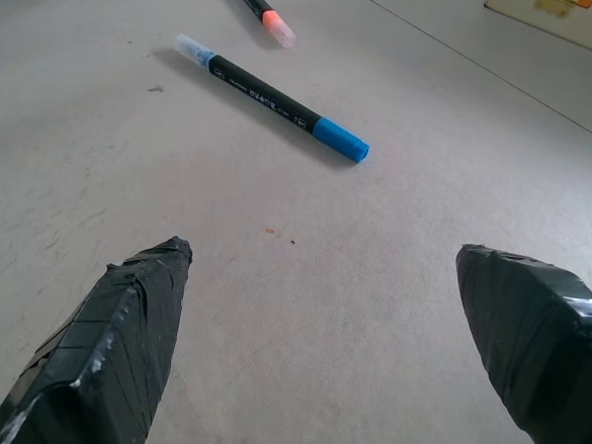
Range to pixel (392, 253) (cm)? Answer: The distance between the lens and pixel (392, 253) is 18.2 centimeters.
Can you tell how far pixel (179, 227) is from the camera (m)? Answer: The camera sees pixel (179, 227) at a depth of 0.177 meters.
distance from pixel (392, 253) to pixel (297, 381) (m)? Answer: The straight-line distance between pixel (392, 253) and pixel (297, 381) is 0.072 meters.
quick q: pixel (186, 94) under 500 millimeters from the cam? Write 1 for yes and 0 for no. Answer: 1
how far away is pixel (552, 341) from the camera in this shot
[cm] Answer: From where the picture was taken, pixel (552, 341) is about 6.7 centimeters away.
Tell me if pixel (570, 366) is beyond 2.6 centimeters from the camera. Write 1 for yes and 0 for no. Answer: 1
